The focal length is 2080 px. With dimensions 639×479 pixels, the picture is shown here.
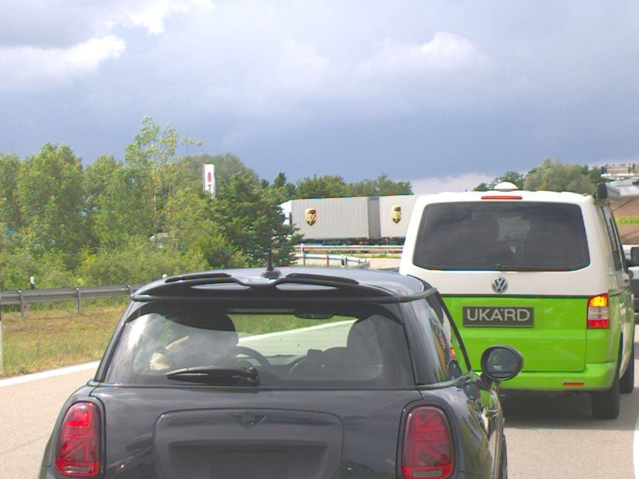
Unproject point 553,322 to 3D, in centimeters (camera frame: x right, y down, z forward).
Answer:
(189, 67, 1678)

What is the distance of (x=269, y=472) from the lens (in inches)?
291

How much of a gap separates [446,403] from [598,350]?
946 centimetres

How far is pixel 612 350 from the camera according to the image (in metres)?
16.7

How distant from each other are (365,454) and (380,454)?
0.17 ft

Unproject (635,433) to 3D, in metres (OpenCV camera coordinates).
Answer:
(2.52, 1.53, 16.51)

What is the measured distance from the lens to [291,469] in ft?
23.8

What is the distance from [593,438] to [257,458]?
9.05 metres

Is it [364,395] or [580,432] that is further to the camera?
[580,432]

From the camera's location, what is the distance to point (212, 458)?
7.41 meters

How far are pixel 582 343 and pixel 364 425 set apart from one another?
9629mm

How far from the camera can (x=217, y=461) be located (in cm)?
732

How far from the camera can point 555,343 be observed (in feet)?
54.8

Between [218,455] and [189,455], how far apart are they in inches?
4.0

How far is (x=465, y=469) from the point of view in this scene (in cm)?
735

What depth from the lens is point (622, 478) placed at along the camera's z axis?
13.5 m

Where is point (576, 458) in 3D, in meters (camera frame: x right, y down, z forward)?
(1.82, 1.54, 14.64)

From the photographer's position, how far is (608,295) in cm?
1671

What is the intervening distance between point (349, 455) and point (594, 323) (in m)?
9.63
